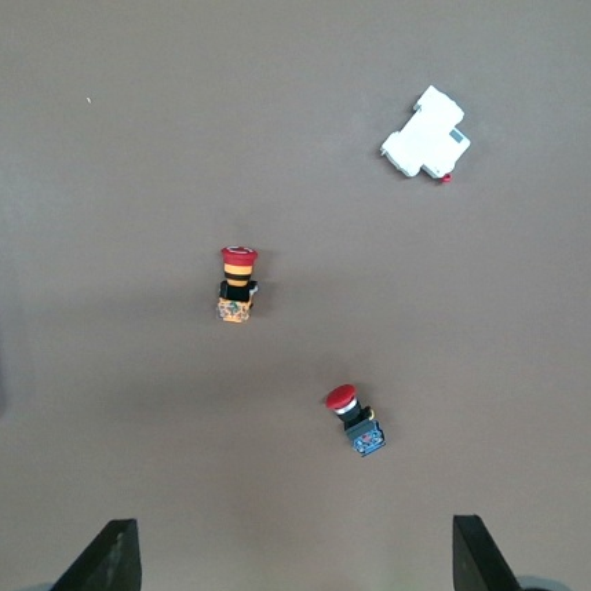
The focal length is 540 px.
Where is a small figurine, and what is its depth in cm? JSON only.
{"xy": [363, 430], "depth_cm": 59.9}
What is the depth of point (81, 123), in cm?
55.2
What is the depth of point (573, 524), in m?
0.660
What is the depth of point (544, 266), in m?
0.581
